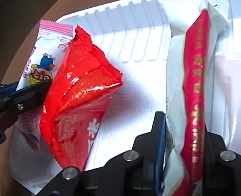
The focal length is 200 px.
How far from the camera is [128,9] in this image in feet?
0.602

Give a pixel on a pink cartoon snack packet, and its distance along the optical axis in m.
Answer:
[45, 49], 0.180 m

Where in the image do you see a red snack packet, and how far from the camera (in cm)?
(78,95), 14.8 cm

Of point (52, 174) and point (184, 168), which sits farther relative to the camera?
point (52, 174)

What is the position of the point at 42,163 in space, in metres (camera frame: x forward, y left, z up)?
(0.204, 0.090, -0.072)

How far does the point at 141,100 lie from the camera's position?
16.8cm

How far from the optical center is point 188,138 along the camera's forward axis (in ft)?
0.269

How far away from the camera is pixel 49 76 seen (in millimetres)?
182

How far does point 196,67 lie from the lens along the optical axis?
0.089 metres

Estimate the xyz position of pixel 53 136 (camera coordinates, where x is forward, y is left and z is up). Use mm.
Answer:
(154, 55, -31)

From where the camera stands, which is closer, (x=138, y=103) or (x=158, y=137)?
(x=158, y=137)

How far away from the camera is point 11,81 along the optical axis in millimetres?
329

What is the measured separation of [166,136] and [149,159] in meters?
0.021

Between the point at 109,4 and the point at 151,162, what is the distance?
16.8 centimetres

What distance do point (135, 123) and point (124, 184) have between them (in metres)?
0.095

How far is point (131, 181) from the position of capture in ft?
0.248

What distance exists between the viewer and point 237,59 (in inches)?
5.18

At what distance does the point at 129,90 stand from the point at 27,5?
2.472 m

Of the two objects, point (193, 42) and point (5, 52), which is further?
point (5, 52)
